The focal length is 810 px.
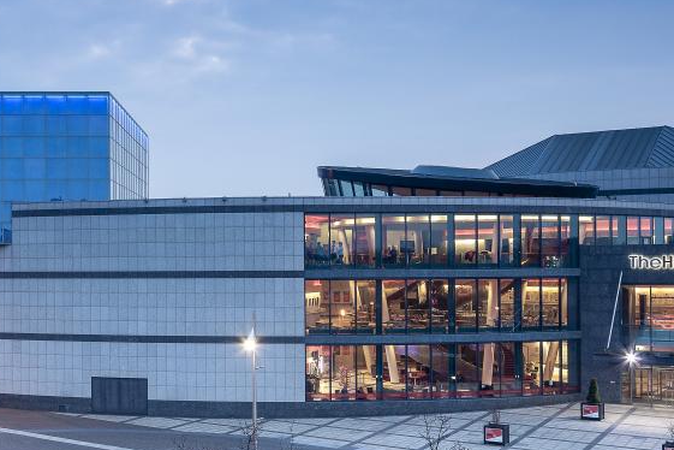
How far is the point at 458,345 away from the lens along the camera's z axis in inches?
1942

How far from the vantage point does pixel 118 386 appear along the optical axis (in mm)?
48299

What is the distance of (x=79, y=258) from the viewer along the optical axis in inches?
1928

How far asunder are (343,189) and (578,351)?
21.0 meters

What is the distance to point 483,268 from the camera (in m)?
49.7

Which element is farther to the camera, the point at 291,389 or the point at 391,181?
the point at 391,181

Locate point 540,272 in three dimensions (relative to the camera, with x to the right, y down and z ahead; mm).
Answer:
(12747, 2992, 50616)

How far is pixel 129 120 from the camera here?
2433 inches

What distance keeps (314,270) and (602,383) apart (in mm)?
19334

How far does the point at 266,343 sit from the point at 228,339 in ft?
7.20

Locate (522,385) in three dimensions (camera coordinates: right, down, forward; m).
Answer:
(11.46, 9.94, 50.00)

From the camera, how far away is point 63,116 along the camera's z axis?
5369 cm

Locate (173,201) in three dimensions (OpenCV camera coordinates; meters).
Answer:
(-9.64, -1.37, 47.59)

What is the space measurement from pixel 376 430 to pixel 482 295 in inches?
459

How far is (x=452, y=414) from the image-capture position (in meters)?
47.7

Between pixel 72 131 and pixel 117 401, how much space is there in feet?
59.5

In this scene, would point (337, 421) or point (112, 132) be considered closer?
point (337, 421)

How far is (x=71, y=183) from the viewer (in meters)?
53.5

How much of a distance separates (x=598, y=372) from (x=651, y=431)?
333 inches

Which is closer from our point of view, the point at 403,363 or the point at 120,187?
the point at 403,363

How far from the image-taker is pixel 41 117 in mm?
53291
